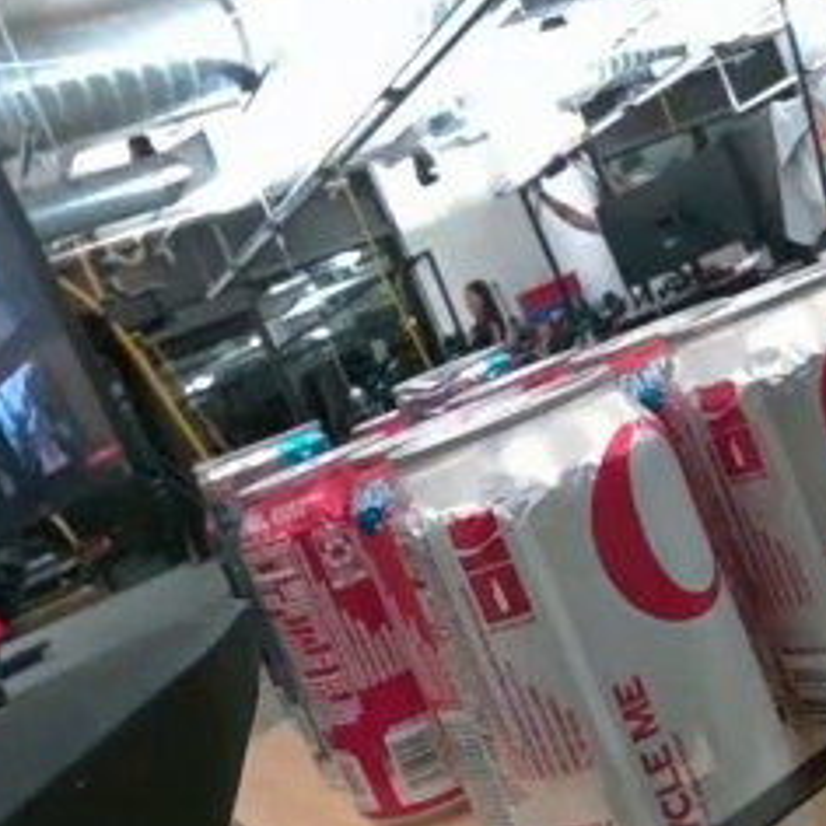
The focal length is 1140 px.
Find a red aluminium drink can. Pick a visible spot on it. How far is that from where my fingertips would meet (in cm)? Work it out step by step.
Where the fingertips would meet: at (645, 636), depth ~ 10.9 cm
Red aluminium drink can: at (320, 589), depth ~ 36.1 cm
Forward = object depth - fingertip depth = 36.1 - 10.9 = 25.2 cm
Right of the fingertips ~ -7.9 cm
Down from the fingertips ~ 2.8 cm
Total distance = sqrt(forward**2 + right**2 + down**2) = sqrt(25.2**2 + (-7.9)**2 + 2.8**2) = 26.6 cm
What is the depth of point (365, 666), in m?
0.361
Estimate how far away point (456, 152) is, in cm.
535.5
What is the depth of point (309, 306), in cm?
528.2
